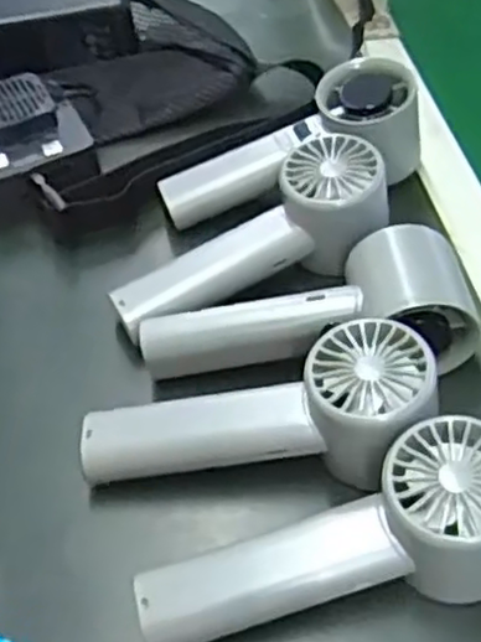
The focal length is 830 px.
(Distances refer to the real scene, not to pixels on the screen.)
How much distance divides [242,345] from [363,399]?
0.077m

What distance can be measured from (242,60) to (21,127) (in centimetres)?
15.3

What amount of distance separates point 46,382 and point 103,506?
8.7cm

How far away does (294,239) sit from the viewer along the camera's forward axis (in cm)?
43.6

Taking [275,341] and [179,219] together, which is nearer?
[275,341]

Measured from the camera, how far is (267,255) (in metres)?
0.436

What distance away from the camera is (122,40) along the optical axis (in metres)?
0.578

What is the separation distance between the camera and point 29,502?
1.296ft

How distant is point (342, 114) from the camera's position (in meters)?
0.475

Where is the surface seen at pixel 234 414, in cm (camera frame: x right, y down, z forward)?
(-0.2, 4.1, 37.4)

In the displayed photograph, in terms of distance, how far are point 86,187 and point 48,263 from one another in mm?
50

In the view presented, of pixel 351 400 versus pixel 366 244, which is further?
pixel 366 244

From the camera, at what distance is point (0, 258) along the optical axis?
499mm

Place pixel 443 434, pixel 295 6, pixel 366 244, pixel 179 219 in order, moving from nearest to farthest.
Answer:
pixel 443 434, pixel 366 244, pixel 179 219, pixel 295 6

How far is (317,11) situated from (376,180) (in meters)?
0.270

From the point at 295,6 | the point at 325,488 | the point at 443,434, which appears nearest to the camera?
the point at 443,434

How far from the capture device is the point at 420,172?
0.504 metres

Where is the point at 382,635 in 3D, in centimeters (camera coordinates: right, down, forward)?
(5.8, 12.7, 34.0)

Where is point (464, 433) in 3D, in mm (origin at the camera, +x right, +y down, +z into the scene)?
(88, 44, 326)

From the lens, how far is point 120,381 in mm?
442

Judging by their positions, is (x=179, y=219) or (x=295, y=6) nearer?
(x=179, y=219)

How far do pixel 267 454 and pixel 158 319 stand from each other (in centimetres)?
8.8

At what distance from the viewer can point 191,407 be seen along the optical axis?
0.380 metres
